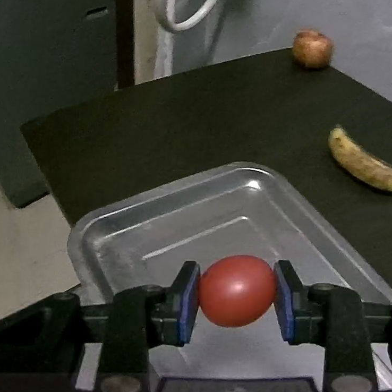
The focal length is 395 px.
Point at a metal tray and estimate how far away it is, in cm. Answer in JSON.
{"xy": [232, 204], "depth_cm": 36.4}
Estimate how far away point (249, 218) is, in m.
0.355
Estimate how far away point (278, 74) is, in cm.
57.5
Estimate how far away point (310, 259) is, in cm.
32.6
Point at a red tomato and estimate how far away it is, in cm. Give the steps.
Pixel: (238, 290)
Endpoints: (237, 255), (237, 327)
Apparent size = 327 − 255 = 72 px
Real size ≈ 2.8 cm
Depth = focal length × real size / apparent size = 395 × 2.8 / 72 = 15.4 cm
